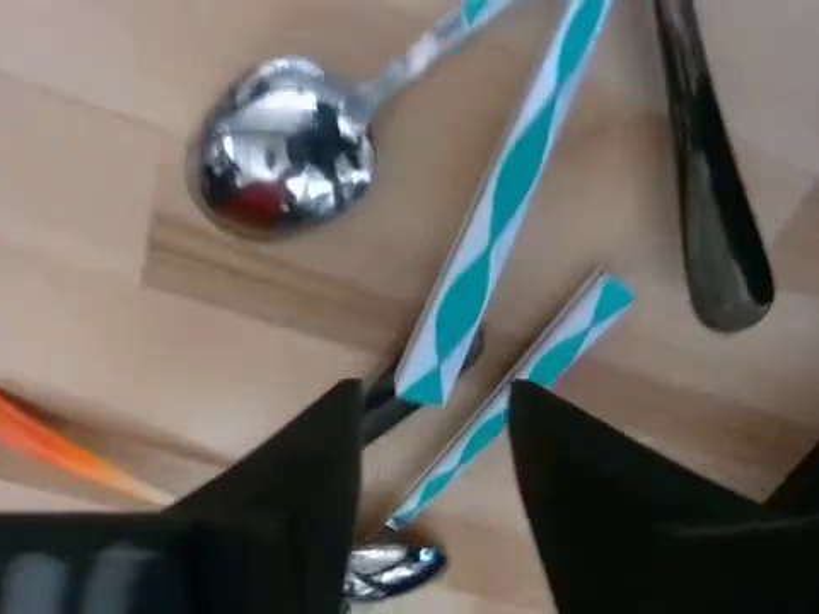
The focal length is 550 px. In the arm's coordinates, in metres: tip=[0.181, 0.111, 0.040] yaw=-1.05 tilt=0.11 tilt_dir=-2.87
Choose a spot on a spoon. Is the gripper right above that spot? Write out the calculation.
Spoon: at (282, 150)
Where the gripper would land: (430, 314)
Gap right in the picture ≈ -0.035 m
Gap up in the picture ≈ 0.041 m
Picture right, in the arm's axes = (cos(yaw), sin(yaw)) = (cos(-1.05), sin(-1.05)) = (0.498, -0.867)
Picture up, in the arm's axes = (-sin(yaw), cos(yaw)) = (0.867, 0.498)
Move = gap right × picture right + gap up × picture up = -0.035 × (0.498, -0.867) + 0.041 × (0.867, 0.498) = (0.018, 0.051) m
New position = tip + move = (0.181, 0.111) + (0.018, 0.051) = (0.199, 0.162) m
Length of the move = √(0.018² + 0.051²) = 0.054 m
Lined up (within 0.02 m)? 0.054 ≥ 0.02, so no
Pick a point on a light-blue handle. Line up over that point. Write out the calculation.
Light-blue handle: at (434, 357)
Where the gripper would land: (430, 314)
Gap right in the picture ≈ 0.001 m
Gap up in the picture ≈ -0.012 m
Picture right, in the arm's axes = (cos(yaw), sin(yaw)) = (cos(-1.05), sin(-1.05)) = (0.498, -0.867)
Picture up, in the arm's axes = (-sin(yaw), cos(yaw)) = (0.867, 0.498)
Move = gap right × picture right + gap up × picture up = 0.001 × (0.498, -0.867) + (-0.012) × (0.867, 0.498) = (-0.010, -0.007) m
New position = tip + move = (0.181, 0.111) + (-0.010, -0.007) = (0.171, 0.104) m
Length of the move = √((-0.010)² + (-0.007)²) = 0.012 m
Lined up to begin with (within 0.02 m)? 0.012 < 0.02, so yes
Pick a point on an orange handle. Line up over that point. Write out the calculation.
Orange handle: at (0, 418)
Where the gripper would land: (430, 314)
Gap right in the picture ≈ -0.127 m
Gap up in the picture ≈ -0.038 m
Picture right, in the arm's axes = (cos(yaw), sin(yaw)) = (cos(-1.05), sin(-1.05)) = (0.498, -0.867)
Picture up, in the arm's axes = (-sin(yaw), cos(yaw)) = (0.867, 0.498)
Move = gap right × picture right + gap up × picture up = -0.127 × (0.498, -0.867) + (-0.038) × (0.867, 0.498) = (-0.096, 0.091) m
New position = tip + move = (0.181, 0.111) + (-0.096, 0.091) = (0.085, 0.202) m
Length of the move = √((-0.096)² + 0.091²) = 0.132 m
Lined up to begin with (within 0.02 m)? 0.132 ≥ 0.02, so no
